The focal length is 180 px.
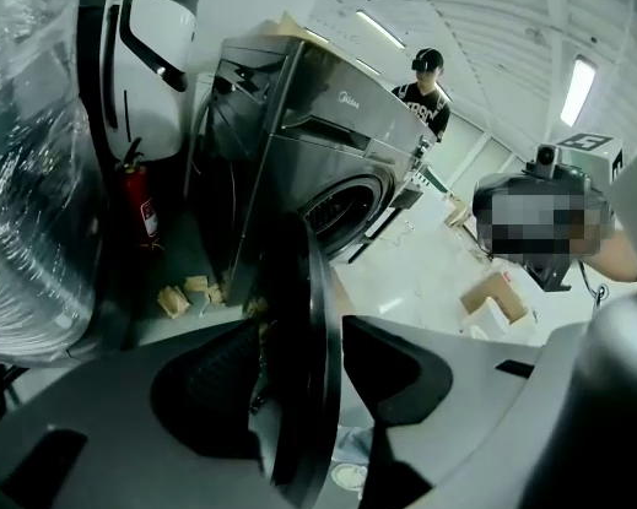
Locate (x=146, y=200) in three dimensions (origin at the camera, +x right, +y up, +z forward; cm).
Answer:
(-59.4, 17.2, 46.8)

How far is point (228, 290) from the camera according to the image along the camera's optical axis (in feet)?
1.867

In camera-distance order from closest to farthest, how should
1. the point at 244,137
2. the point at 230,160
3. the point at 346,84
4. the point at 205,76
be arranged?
the point at 346,84, the point at 244,137, the point at 230,160, the point at 205,76

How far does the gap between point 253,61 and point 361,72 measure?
0.188m

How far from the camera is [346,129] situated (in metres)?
0.269

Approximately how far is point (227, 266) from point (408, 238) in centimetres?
244.9

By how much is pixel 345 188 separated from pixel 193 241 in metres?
0.743

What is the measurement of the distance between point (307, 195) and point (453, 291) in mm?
2716

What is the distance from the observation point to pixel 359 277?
5.394 feet

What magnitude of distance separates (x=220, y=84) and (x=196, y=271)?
714 mm

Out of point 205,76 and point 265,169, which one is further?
point 205,76

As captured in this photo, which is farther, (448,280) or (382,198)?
(448,280)

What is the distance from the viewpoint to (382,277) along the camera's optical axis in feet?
5.843

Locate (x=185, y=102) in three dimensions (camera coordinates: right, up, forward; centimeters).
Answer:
(-62.1, 71.2, 56.8)

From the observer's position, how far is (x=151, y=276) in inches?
23.38

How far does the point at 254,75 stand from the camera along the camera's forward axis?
21.1cm

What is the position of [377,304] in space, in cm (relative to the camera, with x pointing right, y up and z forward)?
(50.5, -43.5, 157.3)

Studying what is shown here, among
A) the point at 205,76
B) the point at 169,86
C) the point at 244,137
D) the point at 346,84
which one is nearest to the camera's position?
the point at 346,84

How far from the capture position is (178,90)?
488 mm

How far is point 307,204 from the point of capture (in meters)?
0.387

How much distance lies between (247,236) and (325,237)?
41.3 centimetres

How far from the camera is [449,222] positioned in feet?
12.042

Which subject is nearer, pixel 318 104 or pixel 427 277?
pixel 318 104
